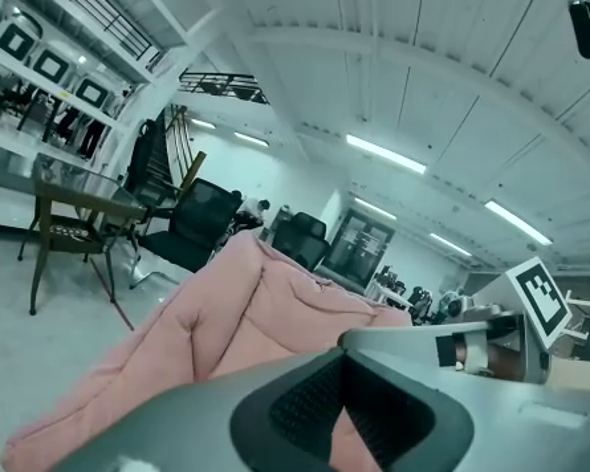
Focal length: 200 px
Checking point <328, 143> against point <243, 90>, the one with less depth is point <328, 143>.
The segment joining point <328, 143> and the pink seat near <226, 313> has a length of 3.85 metres.
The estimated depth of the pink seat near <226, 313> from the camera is 0.49 metres.
